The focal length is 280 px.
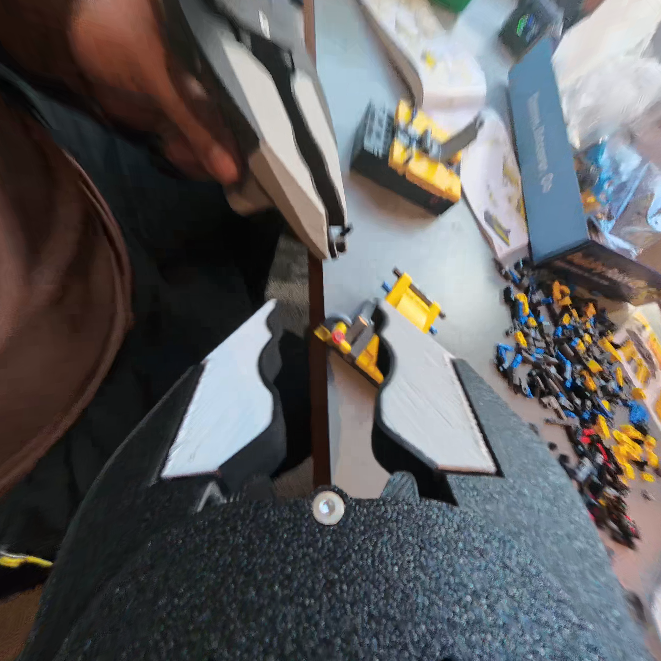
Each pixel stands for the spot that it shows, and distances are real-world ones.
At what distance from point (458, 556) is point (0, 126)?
0.26 m

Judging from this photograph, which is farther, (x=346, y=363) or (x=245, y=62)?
(x=346, y=363)

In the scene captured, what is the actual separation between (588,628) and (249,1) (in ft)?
0.77

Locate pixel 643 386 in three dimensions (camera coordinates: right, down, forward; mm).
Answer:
(405, 72, 358)

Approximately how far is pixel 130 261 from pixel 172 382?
0.12 metres

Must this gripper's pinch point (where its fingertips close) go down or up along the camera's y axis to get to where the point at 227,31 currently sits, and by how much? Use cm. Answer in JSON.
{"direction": "up", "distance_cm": 11.9}

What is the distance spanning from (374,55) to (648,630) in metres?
0.61

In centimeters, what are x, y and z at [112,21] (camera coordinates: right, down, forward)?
(-10.2, -14.5, 13.0)

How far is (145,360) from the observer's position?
9.04 inches

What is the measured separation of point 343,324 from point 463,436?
0.13 meters

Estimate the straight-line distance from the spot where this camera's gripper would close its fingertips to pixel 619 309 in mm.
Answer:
465

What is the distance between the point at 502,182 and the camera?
1.104 ft

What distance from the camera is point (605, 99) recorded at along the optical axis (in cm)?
29.4

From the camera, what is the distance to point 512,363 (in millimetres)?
266

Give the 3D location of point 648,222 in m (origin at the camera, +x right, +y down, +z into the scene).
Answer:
(0.418, -0.142, 0.364)

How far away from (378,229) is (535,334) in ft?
0.64

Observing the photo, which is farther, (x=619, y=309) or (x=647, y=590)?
(x=619, y=309)

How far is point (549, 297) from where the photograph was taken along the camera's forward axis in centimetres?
32.0

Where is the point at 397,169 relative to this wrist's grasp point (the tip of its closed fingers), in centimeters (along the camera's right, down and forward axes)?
(5.6, -12.0, 7.8)

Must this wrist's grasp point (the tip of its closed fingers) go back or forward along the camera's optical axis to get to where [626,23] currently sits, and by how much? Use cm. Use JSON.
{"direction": "forward", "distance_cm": 10.9}

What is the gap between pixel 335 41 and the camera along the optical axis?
27.8cm

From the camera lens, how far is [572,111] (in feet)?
1.06

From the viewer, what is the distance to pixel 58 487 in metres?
0.18

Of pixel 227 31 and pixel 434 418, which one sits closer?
pixel 434 418

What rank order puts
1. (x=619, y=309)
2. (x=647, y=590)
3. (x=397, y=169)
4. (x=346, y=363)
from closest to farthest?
1. (x=346, y=363)
2. (x=397, y=169)
3. (x=647, y=590)
4. (x=619, y=309)

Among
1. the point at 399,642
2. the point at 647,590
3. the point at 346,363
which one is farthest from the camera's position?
the point at 647,590

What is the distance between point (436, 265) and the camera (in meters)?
0.26
